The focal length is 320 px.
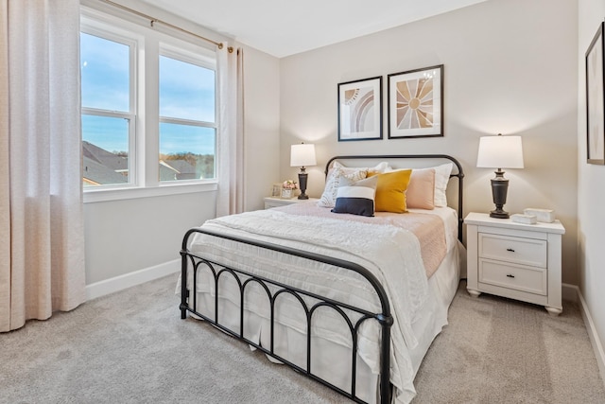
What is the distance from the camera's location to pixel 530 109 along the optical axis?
279 cm

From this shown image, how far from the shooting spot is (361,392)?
58.7 inches

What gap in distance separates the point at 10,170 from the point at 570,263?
4284mm

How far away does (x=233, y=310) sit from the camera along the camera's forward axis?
2.07m

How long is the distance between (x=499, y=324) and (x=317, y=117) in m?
2.99

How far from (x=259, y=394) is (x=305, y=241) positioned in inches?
31.0

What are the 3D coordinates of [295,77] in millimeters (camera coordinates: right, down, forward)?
(-97, -1701, 4359)

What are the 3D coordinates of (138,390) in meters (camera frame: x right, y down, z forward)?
(-0.82, 0.95, 1.61)

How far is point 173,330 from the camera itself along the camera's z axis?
85.5 inches

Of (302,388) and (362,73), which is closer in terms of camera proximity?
(302,388)

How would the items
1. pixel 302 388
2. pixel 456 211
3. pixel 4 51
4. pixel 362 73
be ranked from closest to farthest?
pixel 302 388
pixel 4 51
pixel 456 211
pixel 362 73

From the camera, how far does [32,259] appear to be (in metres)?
2.30

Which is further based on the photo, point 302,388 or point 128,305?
point 128,305

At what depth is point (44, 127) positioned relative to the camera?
2.27 metres

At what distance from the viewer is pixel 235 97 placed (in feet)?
12.2

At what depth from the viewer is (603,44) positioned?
169 cm

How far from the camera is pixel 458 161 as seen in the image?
3.15 m

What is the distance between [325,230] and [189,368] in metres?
1.09

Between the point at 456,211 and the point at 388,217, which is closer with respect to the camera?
the point at 388,217

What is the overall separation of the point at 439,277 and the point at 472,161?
1.41 meters

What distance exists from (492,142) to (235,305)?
2409 millimetres

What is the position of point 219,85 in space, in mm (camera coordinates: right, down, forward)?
(-947, -1331, 3660)

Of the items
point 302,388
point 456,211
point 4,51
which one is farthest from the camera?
point 456,211
